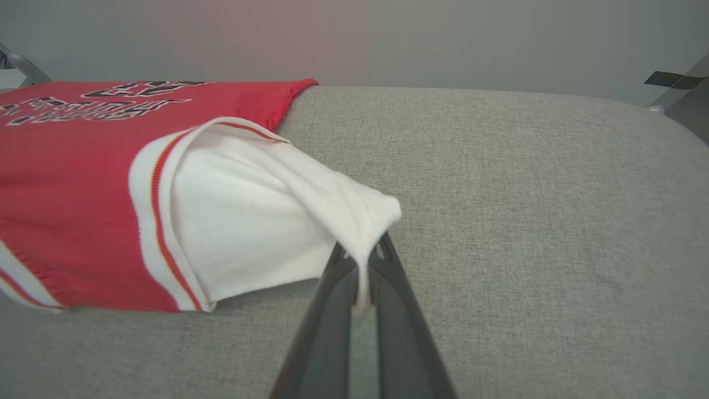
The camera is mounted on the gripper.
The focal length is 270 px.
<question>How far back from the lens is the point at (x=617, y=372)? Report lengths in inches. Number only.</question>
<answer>5.1</answer>
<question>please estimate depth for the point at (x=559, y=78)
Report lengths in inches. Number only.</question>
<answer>14.1</answer>
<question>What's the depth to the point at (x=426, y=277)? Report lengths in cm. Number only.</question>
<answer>15.1</answer>
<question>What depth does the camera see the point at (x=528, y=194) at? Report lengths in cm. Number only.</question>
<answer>18.0</answer>
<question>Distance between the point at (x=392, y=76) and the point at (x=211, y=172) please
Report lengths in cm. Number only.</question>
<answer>36.3</answer>
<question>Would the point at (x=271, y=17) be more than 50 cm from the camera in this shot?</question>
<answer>nope</answer>
